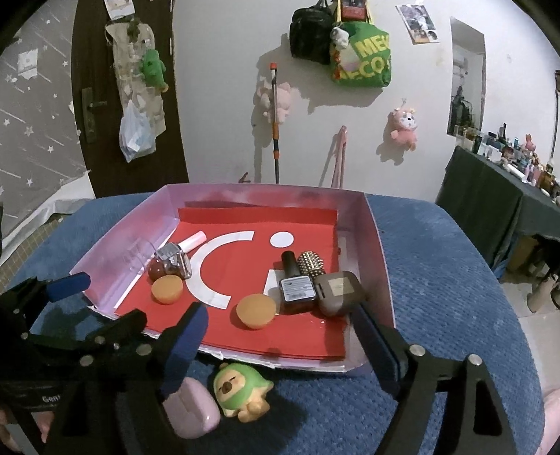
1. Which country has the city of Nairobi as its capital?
Nairobi is the capital of Kenya.
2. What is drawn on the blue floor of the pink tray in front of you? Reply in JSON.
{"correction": "The floor of the pink tray is red-orange, not blue", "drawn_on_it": "white curved line and white oval"}
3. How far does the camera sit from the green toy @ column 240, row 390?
12.2 cm.
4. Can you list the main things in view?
Pink tray, small containers, round tan objects, plush toys, hanging bags, table, black gripper parts
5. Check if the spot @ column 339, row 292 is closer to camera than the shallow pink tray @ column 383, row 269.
Nope.
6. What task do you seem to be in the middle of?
Sorting or moving small objects in a tray
